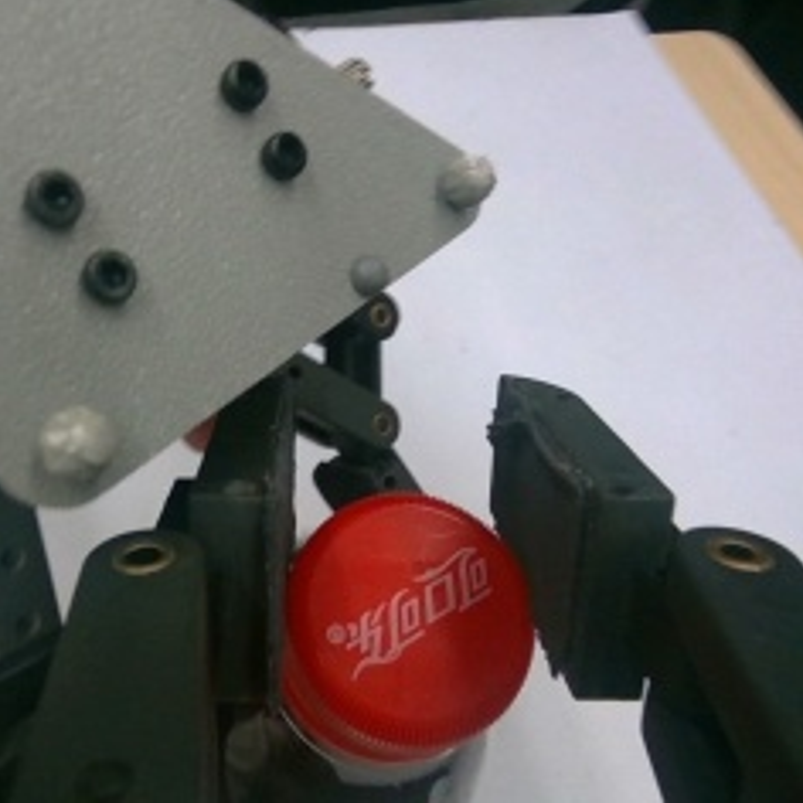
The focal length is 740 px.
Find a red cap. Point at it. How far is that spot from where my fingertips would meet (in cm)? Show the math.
Where the fingertips would meet: at (387, 436), depth ~ 11.2 cm
Red cap: at (406, 610), depth ~ 9.3 cm
Forward = object depth - fingertip depth = 9.3 - 11.2 = -1.9 cm
Right of the fingertips ~ 0.1 cm
Down from the fingertips ~ 2.1 cm
Total distance = sqrt(forward**2 + right**2 + down**2) = sqrt((-1.9)**2 + 0.1**2 + 2.1**2) = 2.8 cm
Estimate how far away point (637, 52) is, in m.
0.512
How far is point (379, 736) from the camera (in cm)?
8.9
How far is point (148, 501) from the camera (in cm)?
31.1
